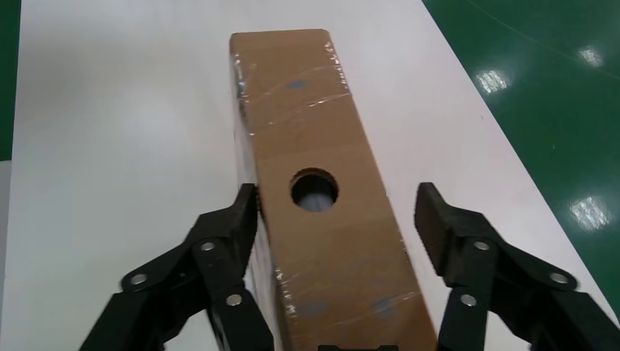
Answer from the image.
Operator: From this vantage point, how far off is the surface at (256, 316)?
Robot: 8.5 centimeters
Operator: Which object lies further away from the lens, the surface at (23, 217) or the surface at (341, 41)?
Robot: the surface at (341, 41)
Operator: How much farther from the camera is the surface at (131, 133) than the surface at (126, 231)?
Robot: 5.8 centimeters
Operator: the depth at the surface at (213, 42)?
Robot: 51.5 centimeters
Operator: Please tell me the depth of the surface at (176, 59) as seen from the camera.
Robot: 49.4 centimeters
Operator: In the actual world, the surface at (23, 217) is how far from the surface at (176, 59)?
Robot: 26.3 centimeters
